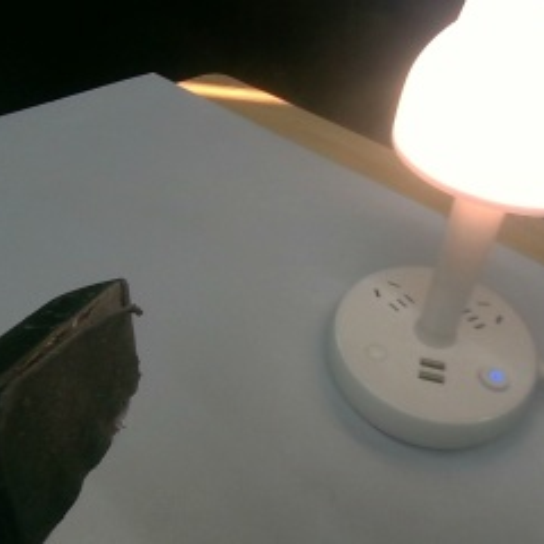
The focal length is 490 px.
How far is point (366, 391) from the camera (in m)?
0.25
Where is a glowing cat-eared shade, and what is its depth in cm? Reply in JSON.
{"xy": [520, 119], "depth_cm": 16.6}
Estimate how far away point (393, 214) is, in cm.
41.3
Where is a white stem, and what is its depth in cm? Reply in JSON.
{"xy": [474, 218], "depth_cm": 21.4}
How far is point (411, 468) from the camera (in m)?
0.25
